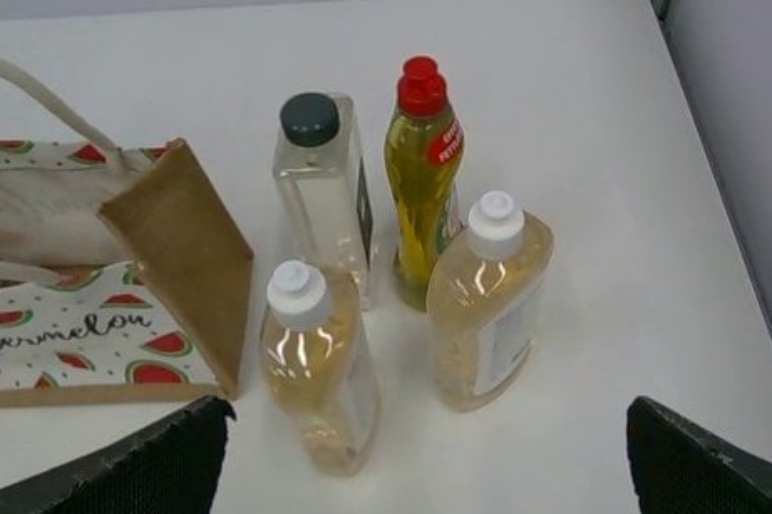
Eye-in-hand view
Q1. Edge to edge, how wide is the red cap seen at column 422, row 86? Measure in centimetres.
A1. About 3.0 centimetres across.

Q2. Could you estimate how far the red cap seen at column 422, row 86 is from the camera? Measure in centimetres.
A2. Depth: 37.6 centimetres.

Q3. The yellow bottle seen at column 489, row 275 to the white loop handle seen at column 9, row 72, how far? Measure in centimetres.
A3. About 27.5 centimetres.

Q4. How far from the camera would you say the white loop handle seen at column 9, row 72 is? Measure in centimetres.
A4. Roughly 34.0 centimetres from the viewpoint.

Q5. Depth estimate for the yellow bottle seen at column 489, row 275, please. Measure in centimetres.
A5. Approximately 36.3 centimetres.

